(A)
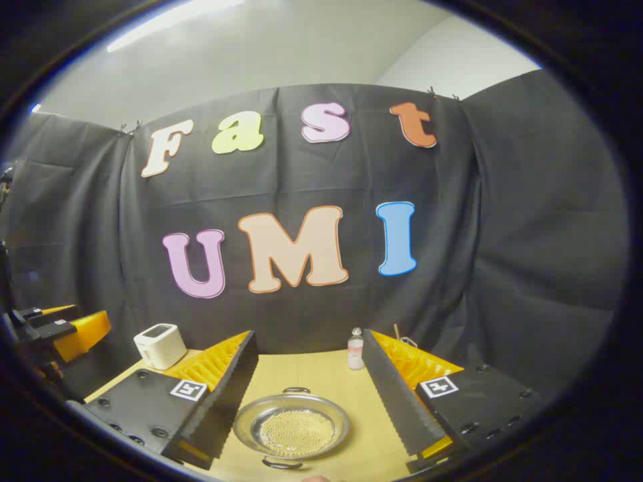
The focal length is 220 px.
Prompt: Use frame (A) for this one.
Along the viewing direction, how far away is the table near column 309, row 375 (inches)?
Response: 24.0 in

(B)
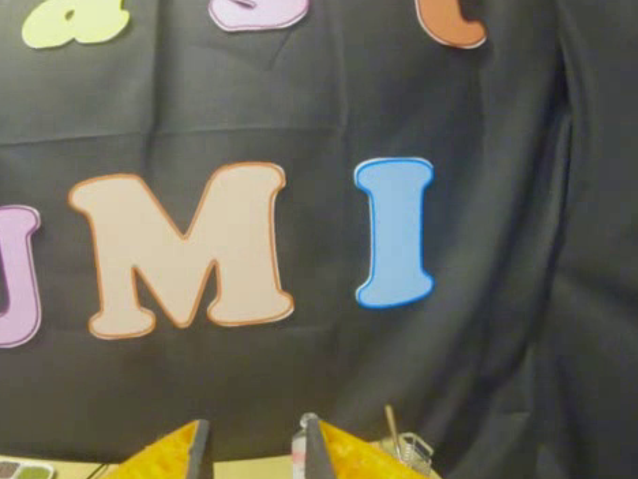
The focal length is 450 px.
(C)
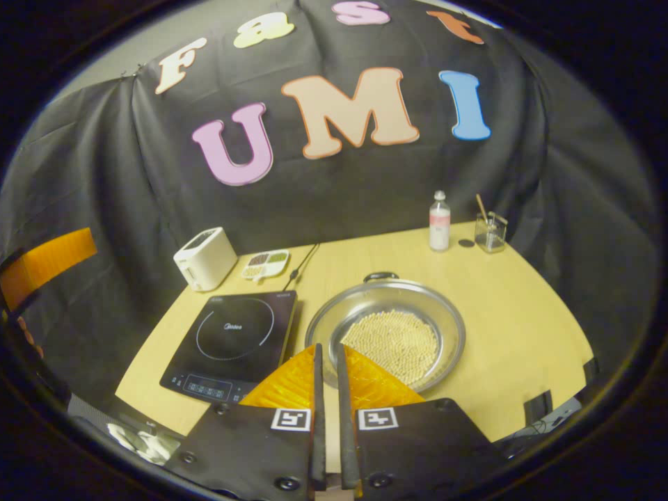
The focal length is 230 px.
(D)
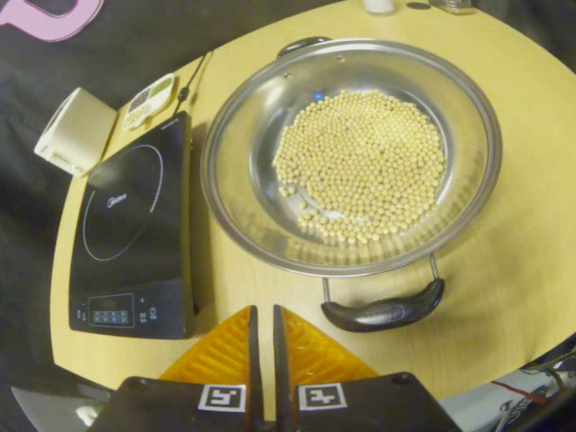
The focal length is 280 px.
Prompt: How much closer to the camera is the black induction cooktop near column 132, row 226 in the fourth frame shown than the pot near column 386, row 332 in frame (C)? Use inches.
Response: 3.8 in

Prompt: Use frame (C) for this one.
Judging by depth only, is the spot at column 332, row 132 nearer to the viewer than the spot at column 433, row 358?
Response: no

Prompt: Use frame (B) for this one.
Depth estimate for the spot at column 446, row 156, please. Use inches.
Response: 32.9 in

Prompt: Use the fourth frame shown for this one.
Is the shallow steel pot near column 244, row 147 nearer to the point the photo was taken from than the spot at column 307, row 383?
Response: no

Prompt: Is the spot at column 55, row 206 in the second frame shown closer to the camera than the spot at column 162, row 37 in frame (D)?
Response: no

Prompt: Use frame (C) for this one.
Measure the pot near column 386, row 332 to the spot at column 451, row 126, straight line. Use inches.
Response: 27.8 in

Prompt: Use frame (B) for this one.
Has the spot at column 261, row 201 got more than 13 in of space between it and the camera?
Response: yes

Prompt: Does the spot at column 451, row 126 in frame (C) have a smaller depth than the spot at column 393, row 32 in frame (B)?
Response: yes

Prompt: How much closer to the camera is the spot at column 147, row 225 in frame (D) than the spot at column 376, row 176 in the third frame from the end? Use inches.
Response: 19.3 in

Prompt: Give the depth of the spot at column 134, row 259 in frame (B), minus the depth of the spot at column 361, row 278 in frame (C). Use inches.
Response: 3.6 in

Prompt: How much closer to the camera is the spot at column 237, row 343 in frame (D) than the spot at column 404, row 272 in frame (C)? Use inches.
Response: 18.6 in

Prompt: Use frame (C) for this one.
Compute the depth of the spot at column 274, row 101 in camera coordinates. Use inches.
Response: 20.4 in

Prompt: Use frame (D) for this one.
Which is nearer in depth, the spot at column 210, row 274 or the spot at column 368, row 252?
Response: the spot at column 368, row 252

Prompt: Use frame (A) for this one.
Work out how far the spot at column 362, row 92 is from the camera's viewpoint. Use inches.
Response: 30.2 in

